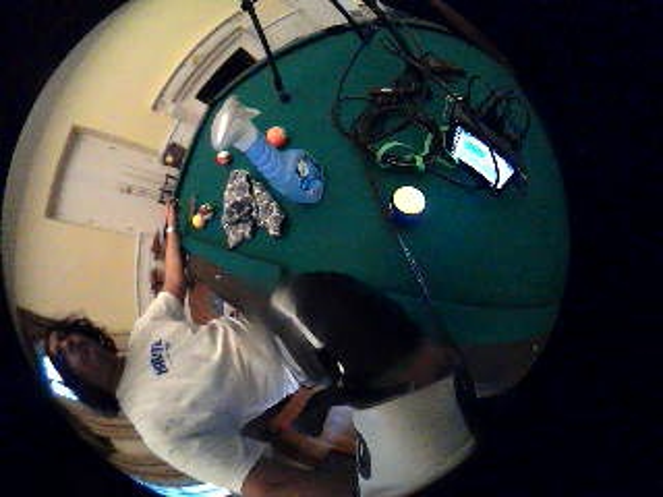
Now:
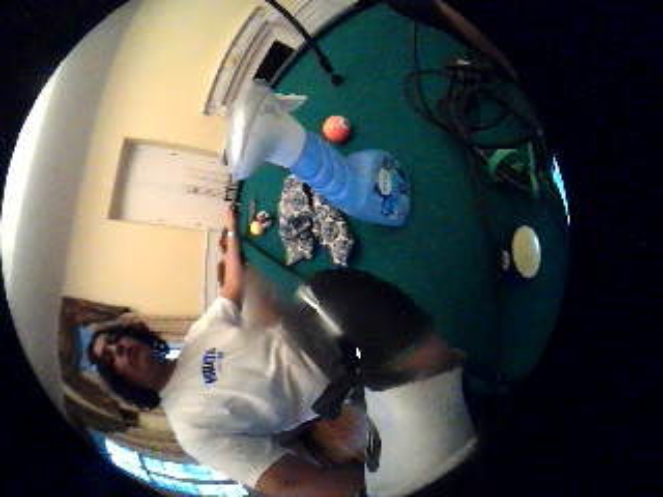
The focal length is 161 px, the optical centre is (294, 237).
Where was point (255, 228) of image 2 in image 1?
[197, 221]
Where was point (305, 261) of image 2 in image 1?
[246, 243]
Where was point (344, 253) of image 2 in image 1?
[278, 225]
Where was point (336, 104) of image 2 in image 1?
[280, 117]
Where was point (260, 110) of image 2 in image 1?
[235, 114]
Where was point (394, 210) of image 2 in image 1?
[310, 187]
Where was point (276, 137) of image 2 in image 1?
[239, 133]
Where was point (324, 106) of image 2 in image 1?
[271, 118]
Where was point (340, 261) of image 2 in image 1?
[274, 231]
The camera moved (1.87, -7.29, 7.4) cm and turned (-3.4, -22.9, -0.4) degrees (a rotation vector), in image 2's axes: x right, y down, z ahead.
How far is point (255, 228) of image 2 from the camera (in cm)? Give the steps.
Same point in image 1: (197, 221)
Lens distortion: too large to triangulate
Depth by eye ≈ 59.3 cm
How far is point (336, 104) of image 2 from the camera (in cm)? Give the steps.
Same point in image 1: (280, 117)
Lens distortion: too large to triangulate
Depth by eye ≈ 35.0 cm
